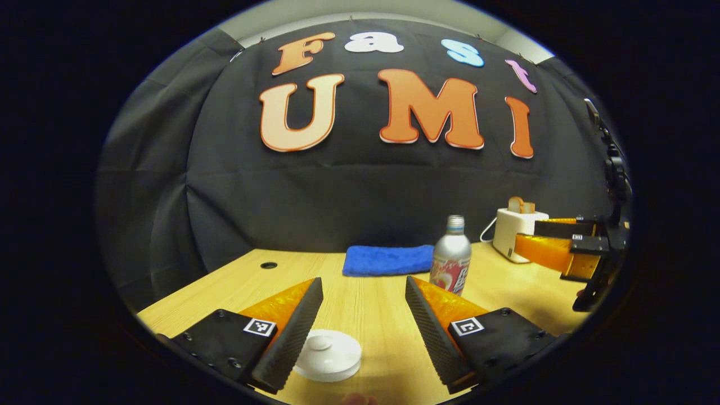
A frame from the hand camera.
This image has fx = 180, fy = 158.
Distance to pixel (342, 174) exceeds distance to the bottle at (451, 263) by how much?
From the viewpoint, pixel (342, 174) is farther than the bottle at (451, 263) by approximately 32.4 cm.
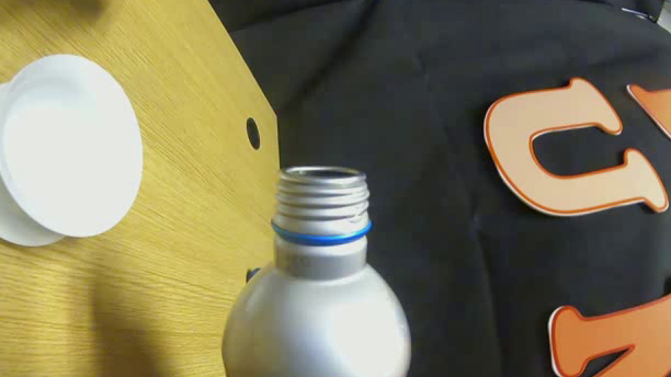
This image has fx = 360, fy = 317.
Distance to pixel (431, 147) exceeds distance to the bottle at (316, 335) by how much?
From the viewpoint, pixel (431, 147) is farther than the bottle at (316, 335) by approximately 46.8 cm.
